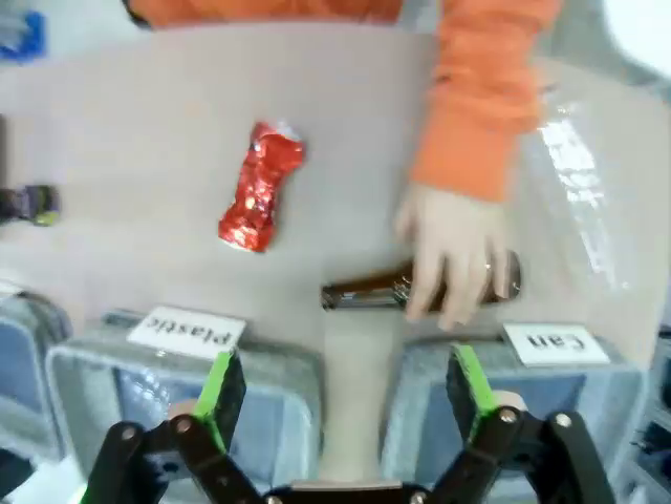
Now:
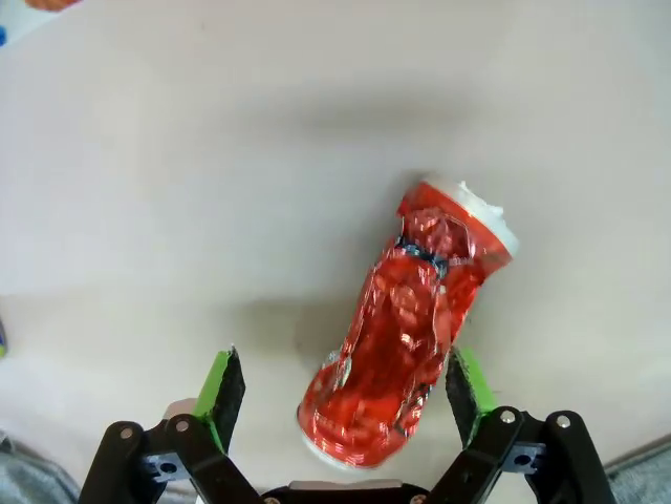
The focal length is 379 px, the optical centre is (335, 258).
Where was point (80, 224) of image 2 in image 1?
[135, 144]
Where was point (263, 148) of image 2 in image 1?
[232, 119]
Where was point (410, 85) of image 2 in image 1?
[299, 97]
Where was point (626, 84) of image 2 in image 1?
[420, 98]
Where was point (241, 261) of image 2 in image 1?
[212, 168]
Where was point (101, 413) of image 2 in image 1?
[110, 256]
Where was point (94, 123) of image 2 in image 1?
[155, 96]
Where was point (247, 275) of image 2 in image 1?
[213, 174]
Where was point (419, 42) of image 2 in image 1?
[307, 79]
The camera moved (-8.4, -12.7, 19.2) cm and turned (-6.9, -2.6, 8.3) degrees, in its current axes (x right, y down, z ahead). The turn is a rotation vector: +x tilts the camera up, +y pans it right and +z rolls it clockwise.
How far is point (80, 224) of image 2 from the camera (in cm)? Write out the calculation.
In image 1: (135, 144)
Lens distortion: too large to triangulate
Estimated depth ≈ 19.3 cm
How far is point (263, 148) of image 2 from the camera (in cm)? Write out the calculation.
In image 1: (232, 119)
Lens distortion: too large to triangulate
Estimated depth ≈ 17.6 cm
